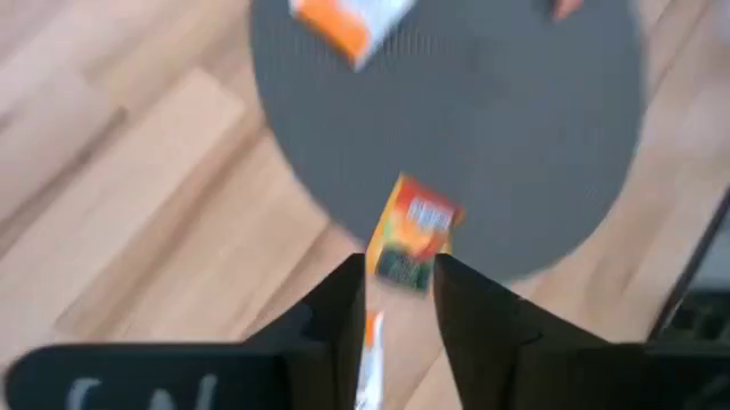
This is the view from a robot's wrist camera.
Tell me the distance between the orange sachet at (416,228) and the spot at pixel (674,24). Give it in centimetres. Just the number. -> 36.0
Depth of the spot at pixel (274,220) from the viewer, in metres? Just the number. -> 0.253
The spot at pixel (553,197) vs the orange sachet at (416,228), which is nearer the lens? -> orange sachet at (416,228)
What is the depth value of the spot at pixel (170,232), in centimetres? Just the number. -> 23.3
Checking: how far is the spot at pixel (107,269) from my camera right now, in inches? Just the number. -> 8.7
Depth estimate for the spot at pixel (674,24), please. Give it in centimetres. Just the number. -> 37.6
